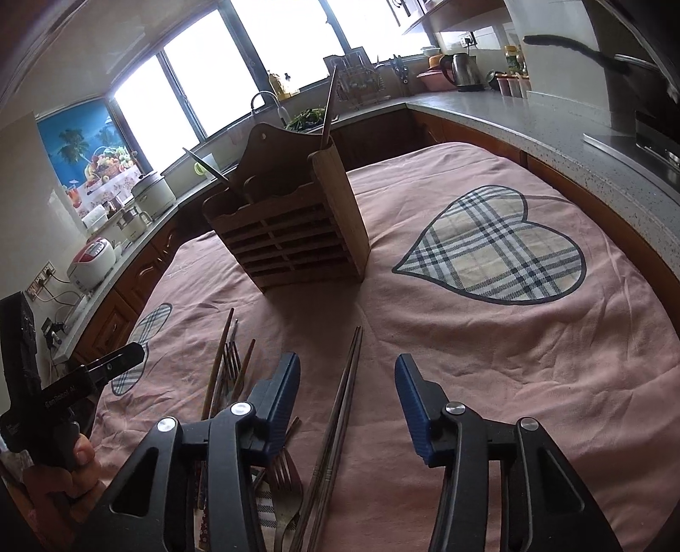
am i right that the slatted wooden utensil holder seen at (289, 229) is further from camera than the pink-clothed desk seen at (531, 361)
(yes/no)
Yes.
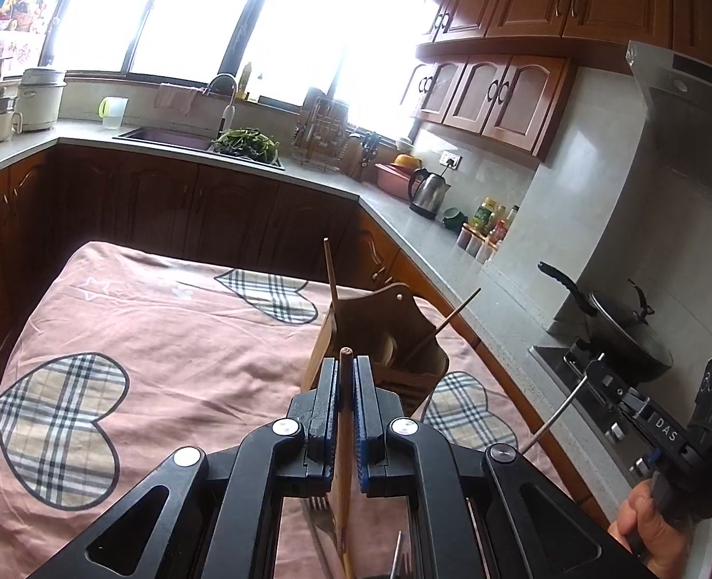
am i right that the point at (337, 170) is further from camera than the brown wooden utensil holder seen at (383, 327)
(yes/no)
Yes.
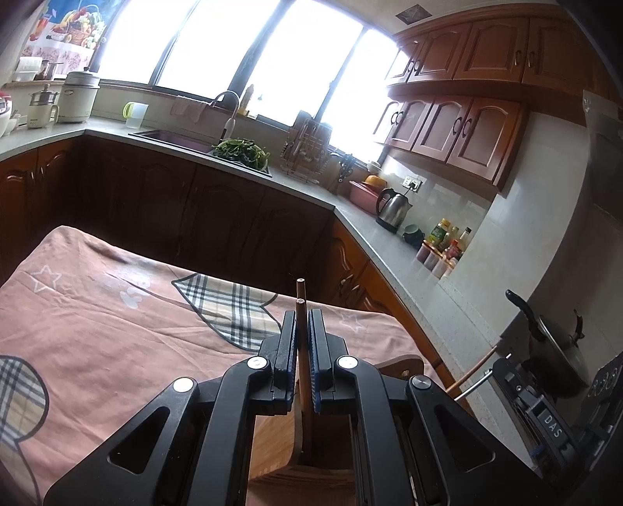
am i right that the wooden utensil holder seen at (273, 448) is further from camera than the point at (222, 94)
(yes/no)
No.
